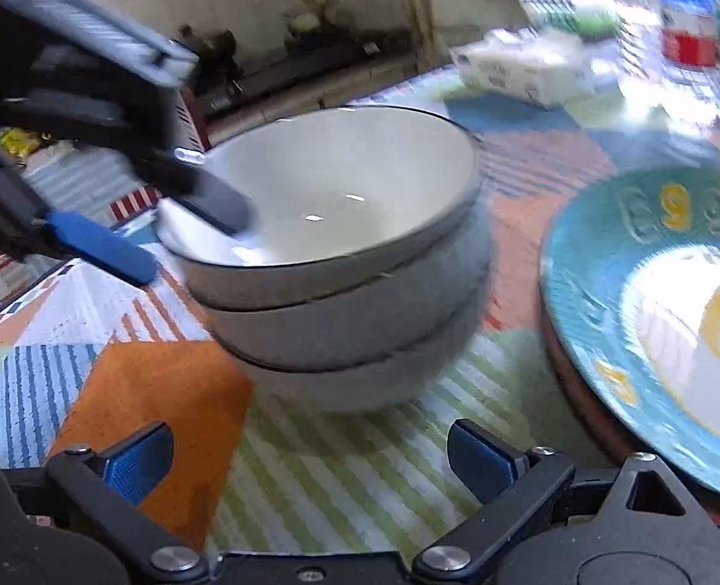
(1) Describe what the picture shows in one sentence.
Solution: A stack of white bowls with dark rims sits above a colorful patterned tablecloth next to a teal plate, with black gripper fingers with blue pads reaching in from the left and along the bottom edge.
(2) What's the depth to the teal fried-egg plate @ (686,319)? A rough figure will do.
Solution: 16cm
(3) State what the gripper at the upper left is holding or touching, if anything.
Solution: The stack of white bowls
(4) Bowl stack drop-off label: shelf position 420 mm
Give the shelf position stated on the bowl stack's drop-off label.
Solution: The shelf position is 420 mm.
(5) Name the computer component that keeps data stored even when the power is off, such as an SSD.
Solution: A storage drive
